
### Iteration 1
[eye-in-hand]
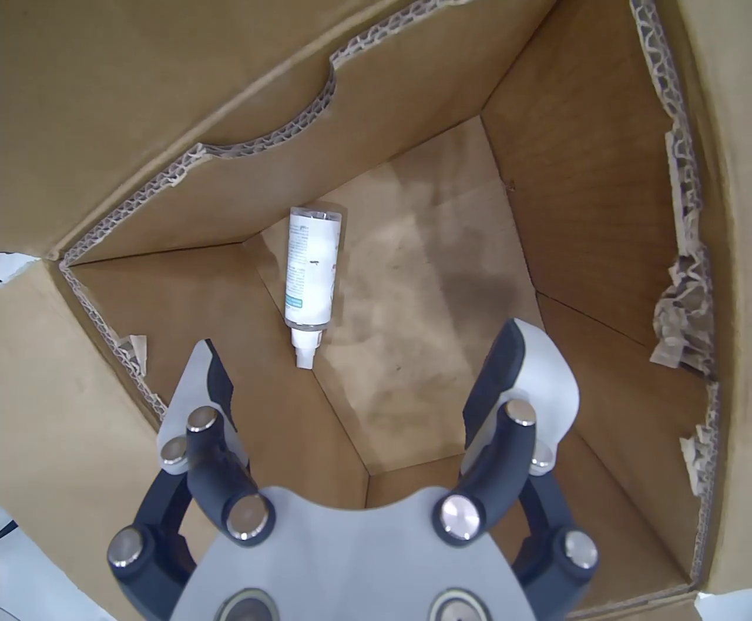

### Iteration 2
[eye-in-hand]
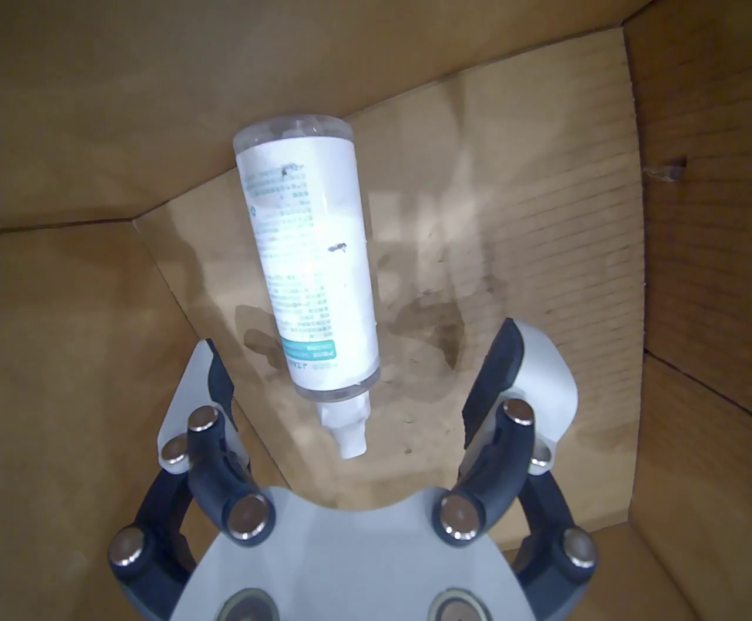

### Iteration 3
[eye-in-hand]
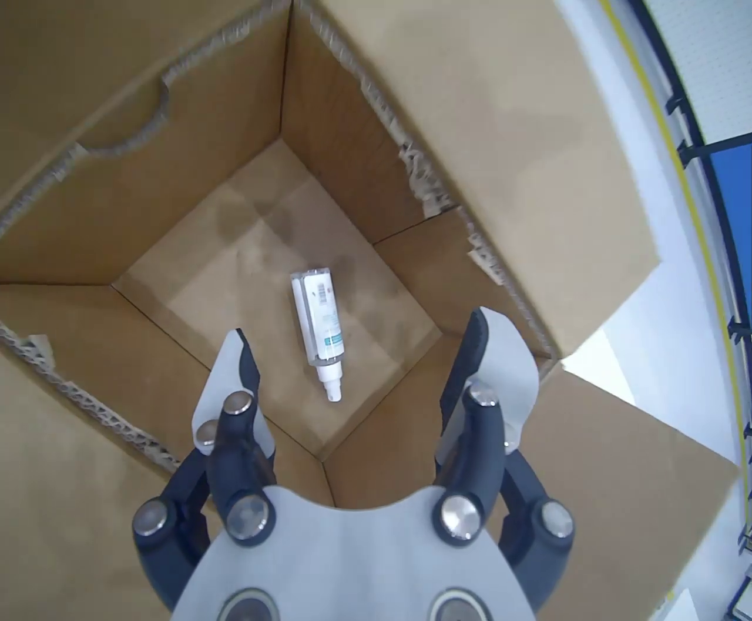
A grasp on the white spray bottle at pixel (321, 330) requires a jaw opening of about 39 mm.
